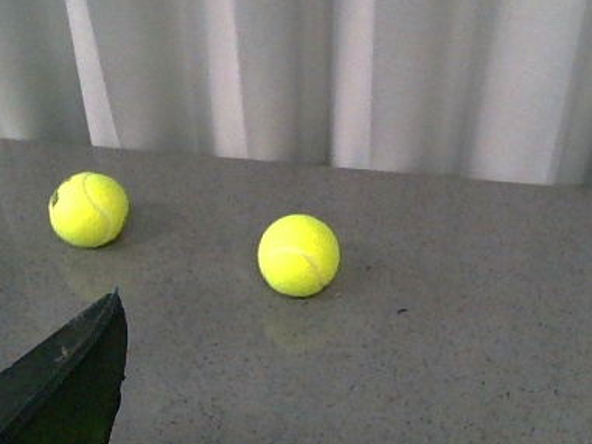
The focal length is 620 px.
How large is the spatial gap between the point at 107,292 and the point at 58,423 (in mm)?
472

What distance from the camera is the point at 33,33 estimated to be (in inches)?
27.76

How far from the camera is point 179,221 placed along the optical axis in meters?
0.620

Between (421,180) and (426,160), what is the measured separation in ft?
0.119

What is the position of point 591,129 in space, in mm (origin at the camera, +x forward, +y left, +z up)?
(663, -327, 102)

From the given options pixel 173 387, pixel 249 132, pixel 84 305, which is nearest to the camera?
pixel 173 387

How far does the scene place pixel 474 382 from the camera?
1.471ft

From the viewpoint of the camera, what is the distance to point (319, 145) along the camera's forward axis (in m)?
0.722

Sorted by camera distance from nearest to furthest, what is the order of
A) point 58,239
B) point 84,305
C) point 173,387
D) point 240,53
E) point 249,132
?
point 173,387
point 84,305
point 58,239
point 240,53
point 249,132

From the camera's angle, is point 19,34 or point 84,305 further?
point 19,34

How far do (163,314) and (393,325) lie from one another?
0.186m

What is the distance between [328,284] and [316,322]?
4.5cm

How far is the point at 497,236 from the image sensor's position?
1.947 feet

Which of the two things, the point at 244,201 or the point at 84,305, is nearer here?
the point at 84,305

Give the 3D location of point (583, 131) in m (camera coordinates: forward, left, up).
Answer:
(0.661, -0.317, 0.100)

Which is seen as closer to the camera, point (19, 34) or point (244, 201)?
point (244, 201)

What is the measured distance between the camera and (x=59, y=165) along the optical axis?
2.333 feet

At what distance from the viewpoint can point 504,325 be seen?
1.626ft

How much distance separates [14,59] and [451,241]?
21.03 inches

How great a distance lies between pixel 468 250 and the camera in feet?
1.885

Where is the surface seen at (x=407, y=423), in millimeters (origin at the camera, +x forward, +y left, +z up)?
(423, -76, -135)

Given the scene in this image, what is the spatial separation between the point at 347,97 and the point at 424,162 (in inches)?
4.80

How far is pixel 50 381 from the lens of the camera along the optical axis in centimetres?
8.1
